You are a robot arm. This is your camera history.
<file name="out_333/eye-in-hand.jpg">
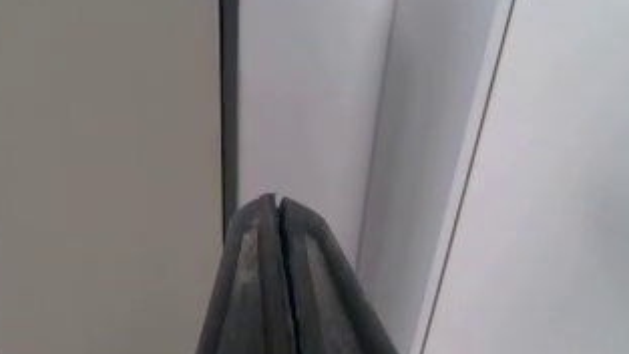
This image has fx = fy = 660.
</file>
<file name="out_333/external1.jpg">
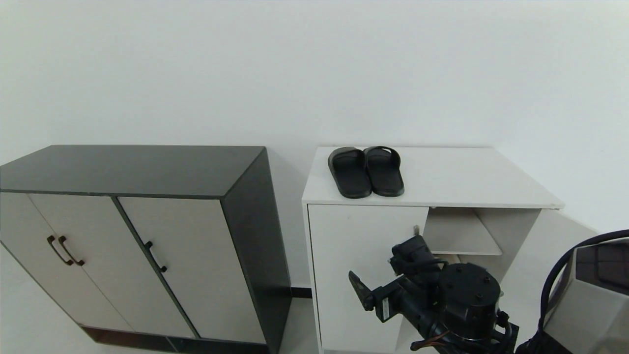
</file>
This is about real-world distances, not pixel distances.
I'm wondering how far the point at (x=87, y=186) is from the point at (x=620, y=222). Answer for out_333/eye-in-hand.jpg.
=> ~35.2 centimeters.
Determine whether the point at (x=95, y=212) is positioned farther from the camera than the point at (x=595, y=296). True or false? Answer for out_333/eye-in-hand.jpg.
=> False.
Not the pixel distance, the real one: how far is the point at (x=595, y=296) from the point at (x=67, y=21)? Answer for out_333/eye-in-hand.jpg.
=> ~40.7 centimeters.
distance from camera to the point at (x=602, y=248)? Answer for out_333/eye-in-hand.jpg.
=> ~47.7 centimeters.
